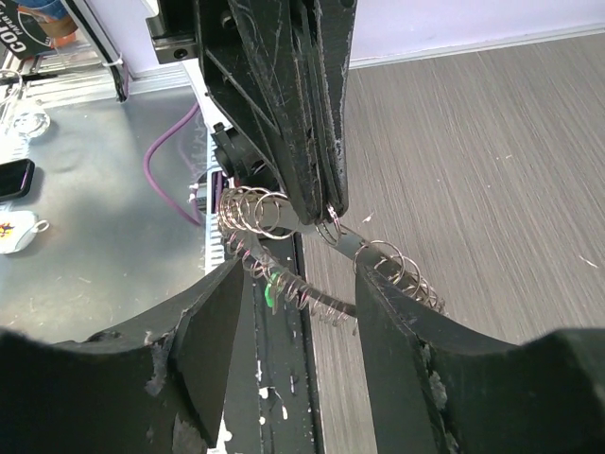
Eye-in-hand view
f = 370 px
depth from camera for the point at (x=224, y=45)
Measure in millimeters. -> Approximately 143 mm.
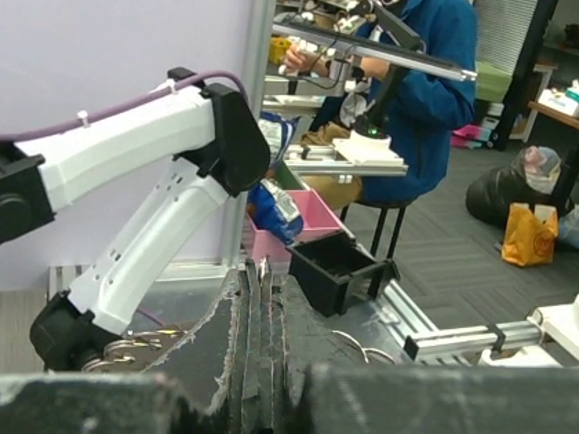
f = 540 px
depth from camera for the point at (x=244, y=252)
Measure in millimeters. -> Approximately 980 mm.
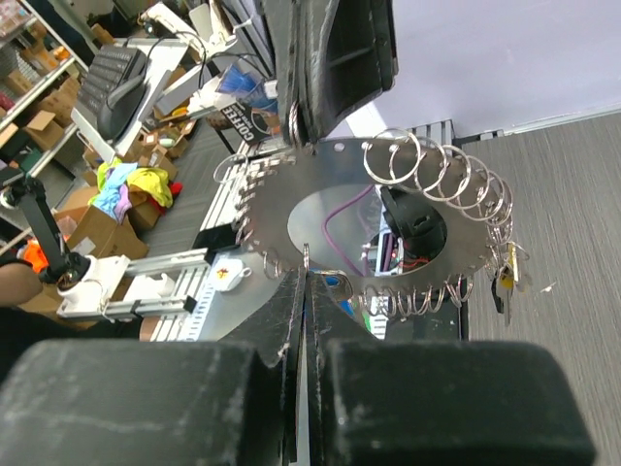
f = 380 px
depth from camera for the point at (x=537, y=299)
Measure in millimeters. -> Approximately 489 mm.
